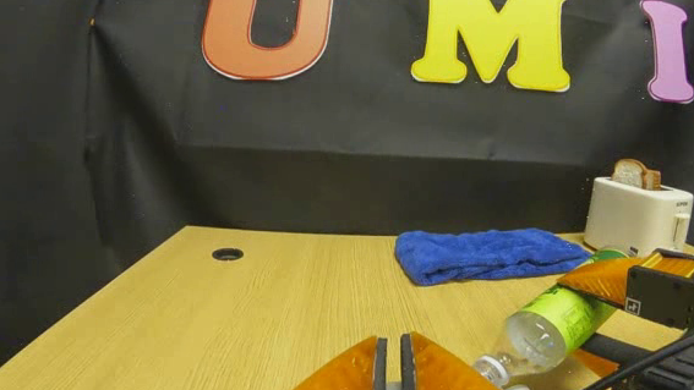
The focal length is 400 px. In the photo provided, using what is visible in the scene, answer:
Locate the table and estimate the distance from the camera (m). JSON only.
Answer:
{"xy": [194, 342], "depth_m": 0.358}

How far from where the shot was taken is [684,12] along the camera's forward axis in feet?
1.922

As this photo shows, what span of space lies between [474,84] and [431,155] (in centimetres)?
17.9

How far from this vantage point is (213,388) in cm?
28.9

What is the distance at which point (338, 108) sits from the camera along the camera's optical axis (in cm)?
71.0

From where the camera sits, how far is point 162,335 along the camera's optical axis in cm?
36.2

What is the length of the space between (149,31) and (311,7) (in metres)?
0.350

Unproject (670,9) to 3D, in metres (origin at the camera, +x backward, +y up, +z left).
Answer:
(-0.582, 0.497, -0.751)

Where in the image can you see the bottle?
(561, 324)

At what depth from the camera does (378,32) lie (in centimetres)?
69.0

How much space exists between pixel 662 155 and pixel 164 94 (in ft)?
3.594

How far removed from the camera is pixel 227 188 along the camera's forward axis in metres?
0.746

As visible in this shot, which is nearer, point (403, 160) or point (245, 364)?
point (245, 364)

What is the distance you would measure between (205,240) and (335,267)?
264 mm

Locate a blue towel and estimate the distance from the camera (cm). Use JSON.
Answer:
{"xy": [487, 254], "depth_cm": 54.5}

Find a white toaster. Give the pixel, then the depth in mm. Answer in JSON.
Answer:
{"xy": [638, 212], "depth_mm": 510}

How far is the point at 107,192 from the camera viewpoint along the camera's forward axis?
0.740m

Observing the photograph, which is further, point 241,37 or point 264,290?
point 241,37

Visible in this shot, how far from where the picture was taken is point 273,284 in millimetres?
523

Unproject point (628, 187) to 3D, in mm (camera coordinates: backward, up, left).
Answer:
(-543, 9, -477)
